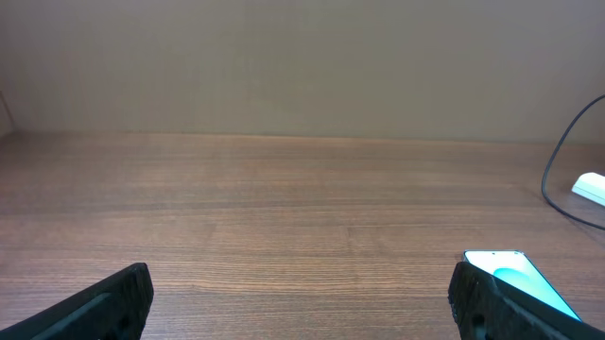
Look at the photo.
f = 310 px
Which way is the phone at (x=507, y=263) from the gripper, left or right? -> Right
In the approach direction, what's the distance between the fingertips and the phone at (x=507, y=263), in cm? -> About 18.5 centimeters
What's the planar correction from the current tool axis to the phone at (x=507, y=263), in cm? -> Right 22.5 centimeters, down 16.7 centimeters
